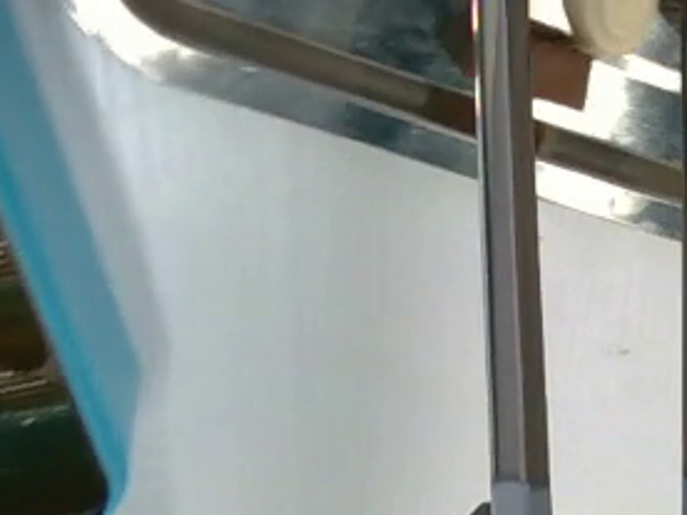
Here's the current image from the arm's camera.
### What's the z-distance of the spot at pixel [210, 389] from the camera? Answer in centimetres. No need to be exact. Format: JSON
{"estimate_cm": 35}

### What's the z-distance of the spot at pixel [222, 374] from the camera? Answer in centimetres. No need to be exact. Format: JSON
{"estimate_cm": 34}

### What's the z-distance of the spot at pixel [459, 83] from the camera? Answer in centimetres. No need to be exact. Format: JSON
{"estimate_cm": 31}

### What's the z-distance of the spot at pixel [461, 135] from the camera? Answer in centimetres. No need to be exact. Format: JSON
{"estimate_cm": 31}

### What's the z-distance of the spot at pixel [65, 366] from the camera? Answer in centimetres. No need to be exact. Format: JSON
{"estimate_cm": 28}

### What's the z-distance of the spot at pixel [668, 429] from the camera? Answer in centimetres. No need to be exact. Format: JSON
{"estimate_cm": 37}

